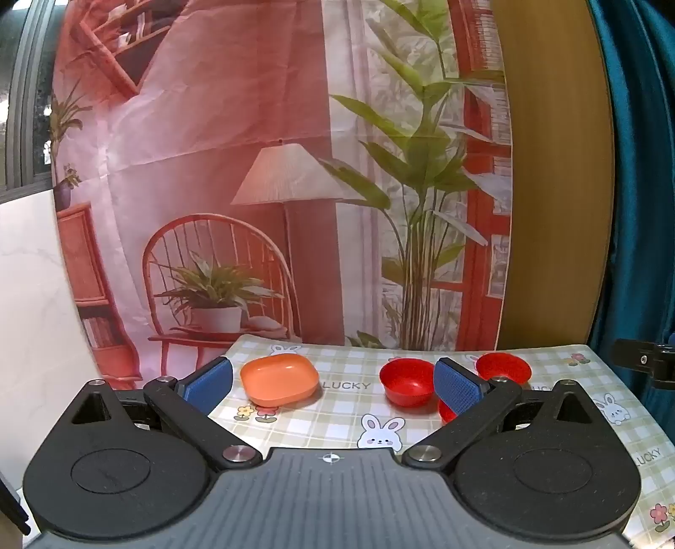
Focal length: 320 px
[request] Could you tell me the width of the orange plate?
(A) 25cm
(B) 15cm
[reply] B
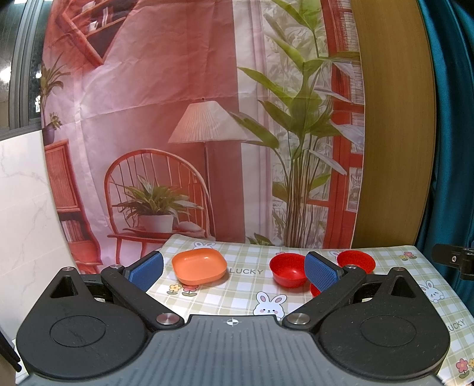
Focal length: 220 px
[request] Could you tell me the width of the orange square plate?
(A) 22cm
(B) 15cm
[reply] B
